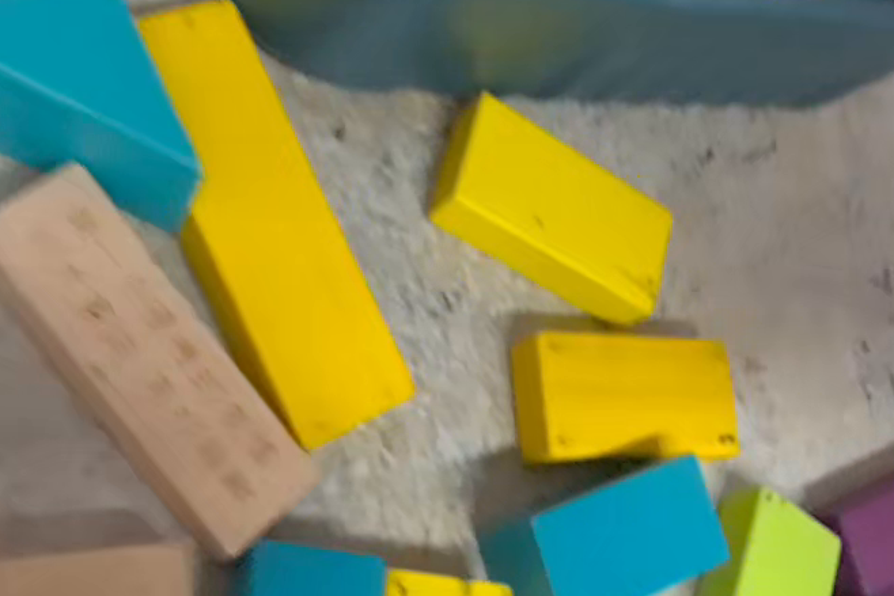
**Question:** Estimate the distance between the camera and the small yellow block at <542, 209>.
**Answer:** about 0.221 metres

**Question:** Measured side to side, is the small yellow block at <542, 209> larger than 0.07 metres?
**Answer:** no

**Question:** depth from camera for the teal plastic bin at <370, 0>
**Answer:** about 0.179 metres

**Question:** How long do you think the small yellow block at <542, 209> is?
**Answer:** about 0.063 metres

